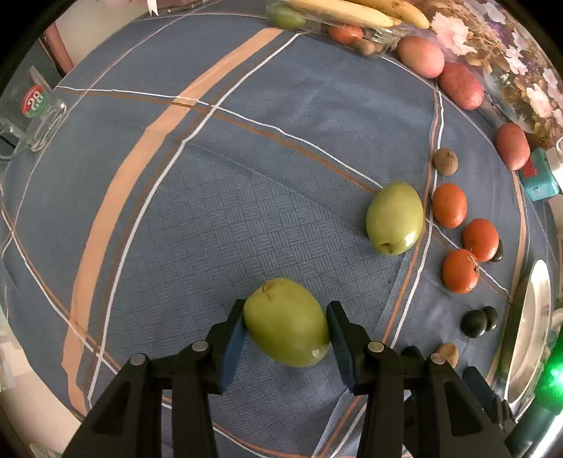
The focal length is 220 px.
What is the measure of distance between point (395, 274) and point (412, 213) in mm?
46

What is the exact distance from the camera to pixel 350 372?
0.065 meters

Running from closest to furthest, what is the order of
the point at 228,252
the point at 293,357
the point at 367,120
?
the point at 293,357 → the point at 228,252 → the point at 367,120

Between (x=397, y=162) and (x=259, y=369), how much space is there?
0.580ft

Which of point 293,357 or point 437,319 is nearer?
point 293,357

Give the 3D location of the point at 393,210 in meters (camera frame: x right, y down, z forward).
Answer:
(0.059, -0.020, 0.107)

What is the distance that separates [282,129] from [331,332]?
0.134 metres

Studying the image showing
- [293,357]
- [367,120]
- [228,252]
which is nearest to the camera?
[293,357]

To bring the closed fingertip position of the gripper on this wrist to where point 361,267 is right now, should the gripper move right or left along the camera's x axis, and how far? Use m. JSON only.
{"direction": "right", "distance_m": 0.049}

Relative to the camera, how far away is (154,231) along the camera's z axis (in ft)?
0.388

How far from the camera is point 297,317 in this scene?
9.1 cm

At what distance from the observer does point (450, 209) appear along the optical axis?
12.1 centimetres

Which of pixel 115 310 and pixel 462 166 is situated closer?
pixel 115 310

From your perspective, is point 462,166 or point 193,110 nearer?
point 193,110

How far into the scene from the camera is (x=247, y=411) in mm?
106

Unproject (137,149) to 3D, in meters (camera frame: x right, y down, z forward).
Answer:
(-0.113, -0.074, 0.125)

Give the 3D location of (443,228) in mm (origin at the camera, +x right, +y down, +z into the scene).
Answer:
(130, -15, 142)

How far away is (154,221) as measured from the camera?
4.69 inches

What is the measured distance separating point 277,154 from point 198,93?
0.096 metres

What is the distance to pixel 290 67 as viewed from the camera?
0.155 m

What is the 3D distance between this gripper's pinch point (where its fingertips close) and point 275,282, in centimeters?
3.5

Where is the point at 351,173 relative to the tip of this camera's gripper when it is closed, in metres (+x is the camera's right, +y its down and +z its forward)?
(0.047, -0.086, 0.009)

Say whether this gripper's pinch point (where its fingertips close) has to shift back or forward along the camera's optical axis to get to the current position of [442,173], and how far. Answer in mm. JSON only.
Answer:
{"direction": "forward", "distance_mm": 19}

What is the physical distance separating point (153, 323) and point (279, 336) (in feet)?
0.265

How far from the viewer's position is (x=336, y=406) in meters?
0.112

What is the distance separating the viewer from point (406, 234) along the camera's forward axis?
0.107 metres

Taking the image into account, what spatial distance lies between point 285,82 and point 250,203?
121 millimetres
